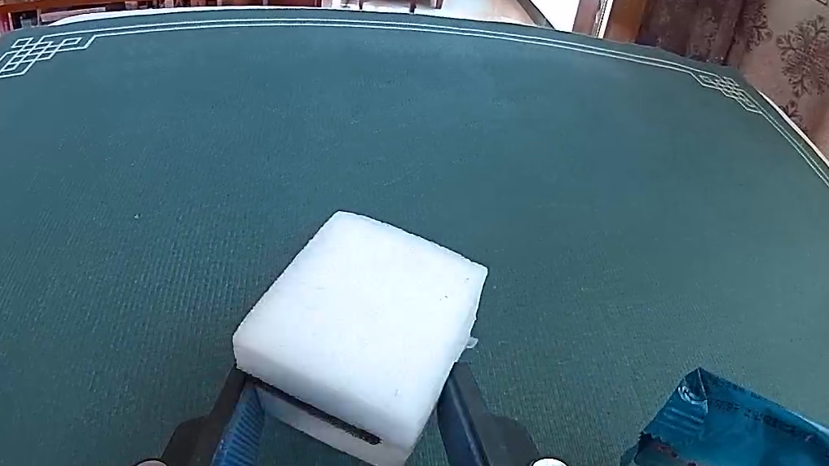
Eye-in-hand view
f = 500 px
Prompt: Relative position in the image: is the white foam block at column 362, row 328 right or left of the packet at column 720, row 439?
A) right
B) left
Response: B

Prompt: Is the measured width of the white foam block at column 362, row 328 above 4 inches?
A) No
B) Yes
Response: A

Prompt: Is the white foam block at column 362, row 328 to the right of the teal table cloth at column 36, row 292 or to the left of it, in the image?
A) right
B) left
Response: A

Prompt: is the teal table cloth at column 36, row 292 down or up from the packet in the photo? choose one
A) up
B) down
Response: A

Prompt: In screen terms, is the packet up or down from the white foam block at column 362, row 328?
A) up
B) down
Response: B

